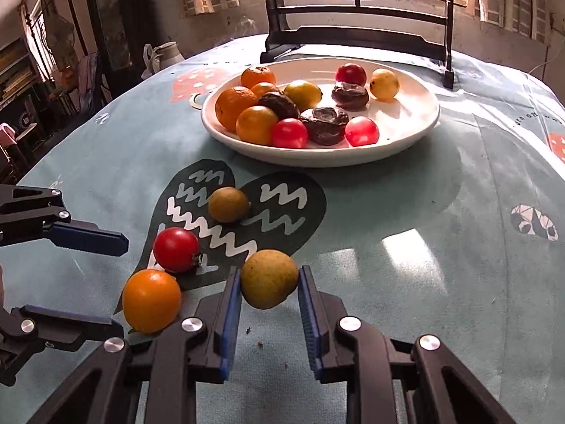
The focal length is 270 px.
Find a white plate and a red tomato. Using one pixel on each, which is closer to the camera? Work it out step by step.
White plate: pixel (405, 119), depth ≈ 24.3 cm
Red tomato: pixel (175, 245), depth ≈ 15.6 cm
Compare the depths: 15.6 < 24.3
Closer to the camera: red tomato
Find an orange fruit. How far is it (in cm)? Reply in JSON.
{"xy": [151, 296], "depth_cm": 12.8}
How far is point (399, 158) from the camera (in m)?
0.211
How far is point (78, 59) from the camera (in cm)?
155.0
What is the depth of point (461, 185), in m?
0.175
